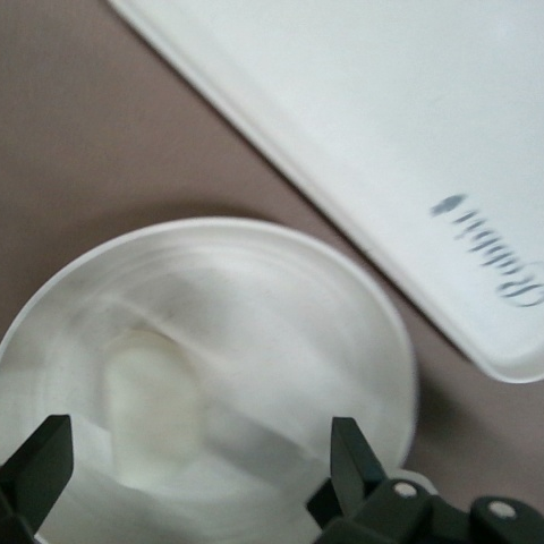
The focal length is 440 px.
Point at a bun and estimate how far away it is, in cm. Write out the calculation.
Location: (151, 397)
Edge pixels: (142, 331), (167, 477)
Span in the image = sqrt((167 - 142)**2 + (477 - 331)**2) = 148 px
True span ~ 7.2 cm
Distance = focal length * true span / span in the image = 440 * 7.2 / 148 = 21.4 cm
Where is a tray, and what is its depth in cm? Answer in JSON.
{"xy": [373, 113], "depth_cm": 18.5}
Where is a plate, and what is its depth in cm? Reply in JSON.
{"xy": [292, 305], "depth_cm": 20.3}
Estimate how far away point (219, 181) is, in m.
0.188
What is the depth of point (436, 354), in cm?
22.4
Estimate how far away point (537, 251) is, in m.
0.213
